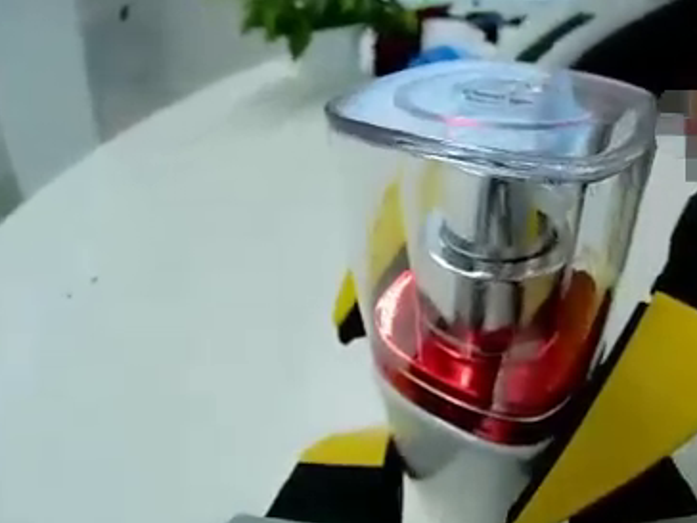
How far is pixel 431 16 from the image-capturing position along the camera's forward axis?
2.653 ft

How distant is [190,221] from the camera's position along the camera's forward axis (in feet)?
1.34

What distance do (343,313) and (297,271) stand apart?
0.21m

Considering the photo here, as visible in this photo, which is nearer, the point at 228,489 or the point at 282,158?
the point at 228,489

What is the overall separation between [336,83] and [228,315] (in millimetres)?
615

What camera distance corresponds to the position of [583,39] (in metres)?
0.07

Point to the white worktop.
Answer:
[106,359]

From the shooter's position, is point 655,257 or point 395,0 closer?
point 655,257

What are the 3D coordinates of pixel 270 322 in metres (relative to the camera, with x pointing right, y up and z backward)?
(-0.053, -0.040, -0.267)

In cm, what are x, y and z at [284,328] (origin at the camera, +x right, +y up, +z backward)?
(-4.3, -4.2, -26.0)

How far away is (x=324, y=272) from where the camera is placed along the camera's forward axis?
0.982 ft

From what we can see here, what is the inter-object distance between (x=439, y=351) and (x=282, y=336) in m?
0.20

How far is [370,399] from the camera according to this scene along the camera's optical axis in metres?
0.21

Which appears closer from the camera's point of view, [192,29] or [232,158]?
[232,158]

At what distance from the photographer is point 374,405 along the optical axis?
0.664ft

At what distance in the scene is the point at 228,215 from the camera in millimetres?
402

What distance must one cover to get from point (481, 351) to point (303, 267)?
0.842 feet

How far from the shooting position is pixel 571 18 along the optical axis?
3.07 inches
